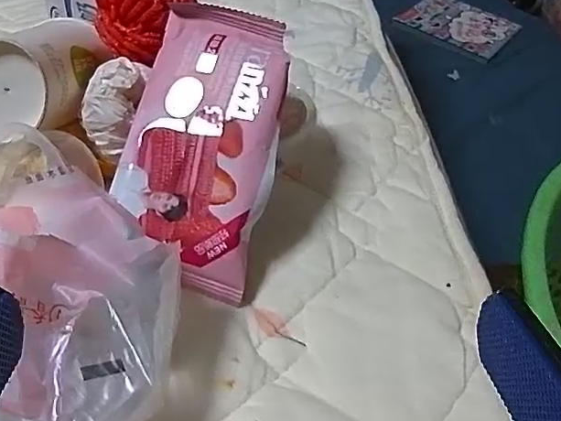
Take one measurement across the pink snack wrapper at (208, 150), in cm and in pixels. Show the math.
Real span ~ 6.7 cm
Edges: (130, 131), (273, 167)
Span in the image = sqrt((273 - 130)**2 + (167 - 131)**2) = 147 px
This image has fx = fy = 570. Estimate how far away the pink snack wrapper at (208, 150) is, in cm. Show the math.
Distance = focal length * real span / span in the image = 570 * 6.7 / 147 = 26.0 cm
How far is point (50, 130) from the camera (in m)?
0.265
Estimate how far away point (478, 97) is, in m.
0.839
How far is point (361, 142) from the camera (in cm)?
31.4
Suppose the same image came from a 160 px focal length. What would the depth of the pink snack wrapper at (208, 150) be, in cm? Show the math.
Distance = focal length * real span / span in the image = 160 * 6.7 / 147 = 7.3 cm
